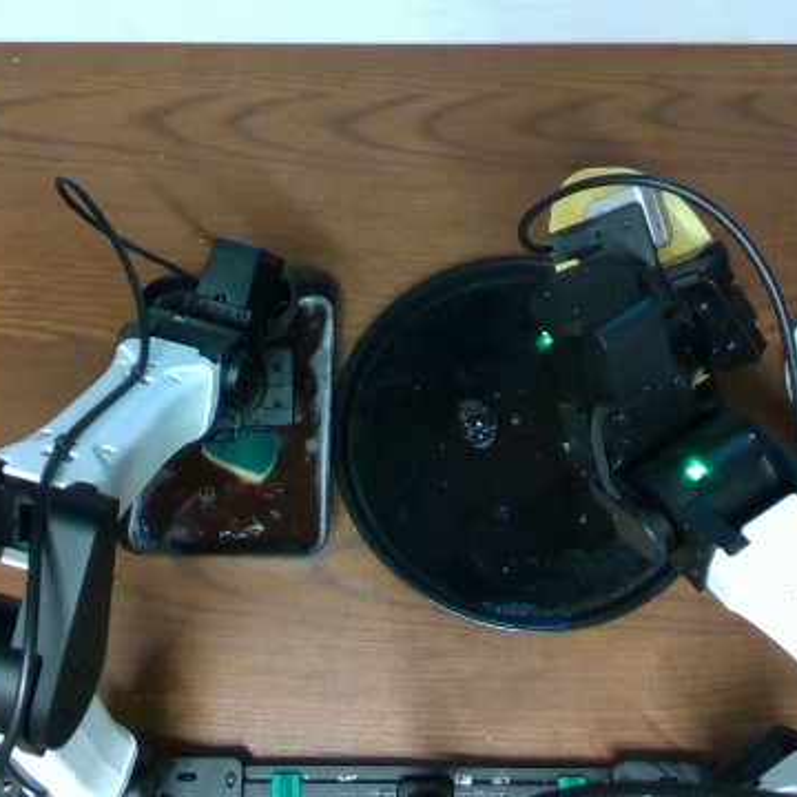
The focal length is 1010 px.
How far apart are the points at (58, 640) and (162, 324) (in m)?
0.259
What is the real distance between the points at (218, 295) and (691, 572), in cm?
37.1
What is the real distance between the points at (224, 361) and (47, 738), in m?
0.264
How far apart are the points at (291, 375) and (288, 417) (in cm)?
3.5
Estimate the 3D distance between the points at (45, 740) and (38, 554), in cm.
8.6
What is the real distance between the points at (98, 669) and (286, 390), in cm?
35.8
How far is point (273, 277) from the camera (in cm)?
74.9
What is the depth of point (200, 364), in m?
0.622
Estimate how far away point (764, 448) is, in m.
0.513
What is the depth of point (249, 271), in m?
0.717
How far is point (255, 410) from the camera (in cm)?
83.2
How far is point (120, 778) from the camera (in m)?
0.673
